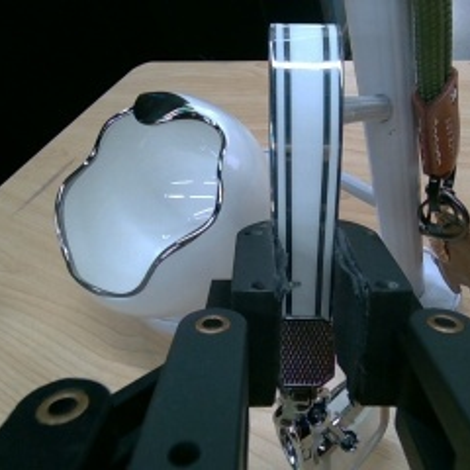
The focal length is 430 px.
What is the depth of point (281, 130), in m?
0.09
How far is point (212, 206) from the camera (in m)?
0.28
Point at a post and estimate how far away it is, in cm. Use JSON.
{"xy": [384, 118], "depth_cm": 14.5}
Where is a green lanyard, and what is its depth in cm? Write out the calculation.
Pixel: (433, 38)
Edges: (416, 49), (451, 49)
Size in the image = 451 - 416 = 35 px
True size ~ 1.1 cm
Depth = focal length * true size / size in the image = 430 * 1.1 / 35 = 13.5 cm
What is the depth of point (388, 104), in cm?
14.2
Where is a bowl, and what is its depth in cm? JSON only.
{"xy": [149, 210], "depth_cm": 29.8}
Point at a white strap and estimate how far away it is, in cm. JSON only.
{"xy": [304, 167], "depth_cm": 9.0}
